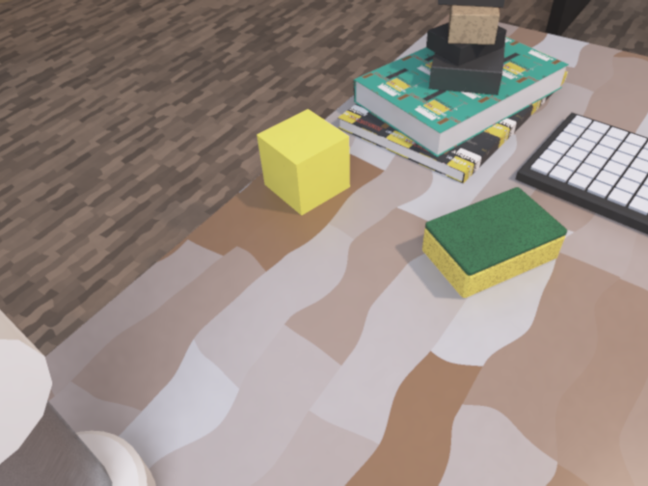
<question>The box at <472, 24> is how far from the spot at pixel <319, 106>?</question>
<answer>1295 mm</answer>
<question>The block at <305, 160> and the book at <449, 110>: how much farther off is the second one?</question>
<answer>76 mm</answer>
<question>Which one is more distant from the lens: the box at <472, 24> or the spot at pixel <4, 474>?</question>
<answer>The box at <472, 24></answer>
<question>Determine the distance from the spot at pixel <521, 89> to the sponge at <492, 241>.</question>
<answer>229 mm</answer>
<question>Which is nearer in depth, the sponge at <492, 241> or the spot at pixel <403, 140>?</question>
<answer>The sponge at <492, 241></answer>
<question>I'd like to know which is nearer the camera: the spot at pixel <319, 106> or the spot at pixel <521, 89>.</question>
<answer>The spot at pixel <521, 89></answer>
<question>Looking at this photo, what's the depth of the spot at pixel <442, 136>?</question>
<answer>565 mm</answer>
